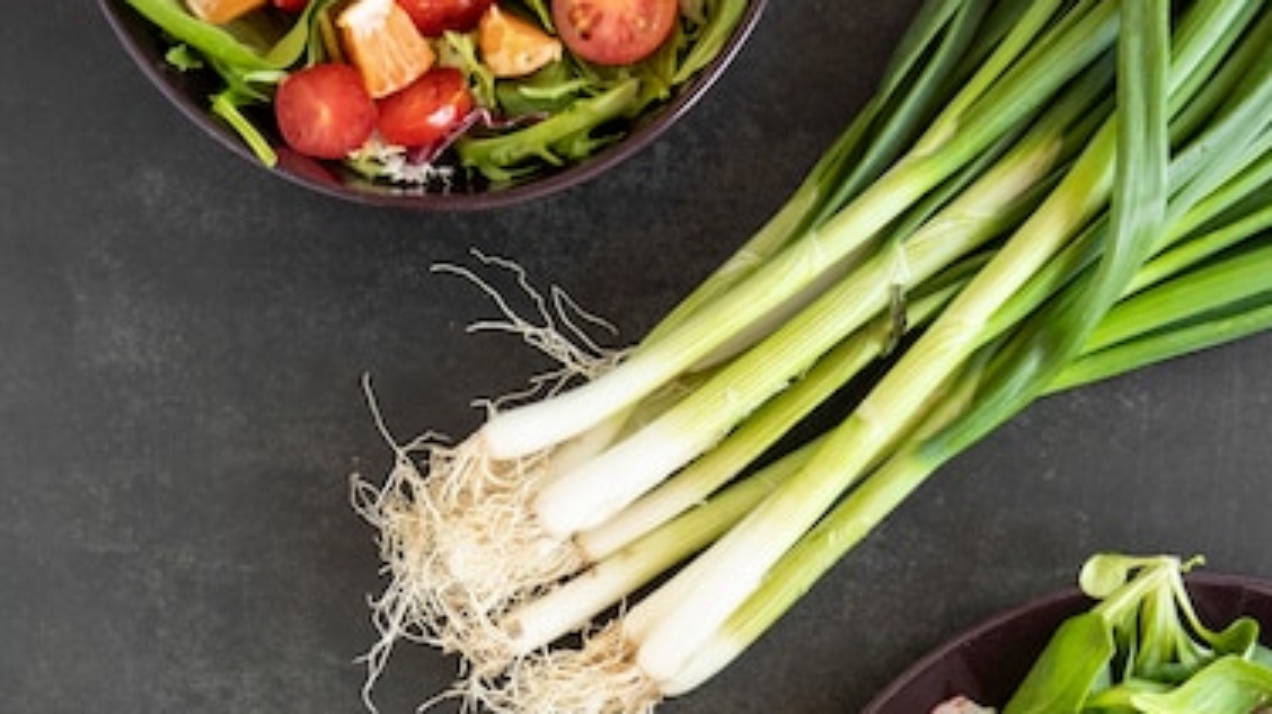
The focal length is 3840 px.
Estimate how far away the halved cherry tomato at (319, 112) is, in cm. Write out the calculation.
Edges: (274, 113), (377, 114)
Actual span ≈ 2.4 cm
Apparent span = √((377 − 274)² + (114 − 113)²) = 103 px
Depth = focal length × actual span ÷ apparent span = 3840 × 2.4 ÷ 103 = 89.5 cm
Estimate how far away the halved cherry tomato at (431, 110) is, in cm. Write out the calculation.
Edges: (382, 141), (468, 85)
Actual span ≈ 2.4 cm
Apparent span = √((468 − 382)² + (141 − 85)²) = 103 px
Depth = focal length × actual span ÷ apparent span = 3840 × 2.4 ÷ 103 = 89.5 cm
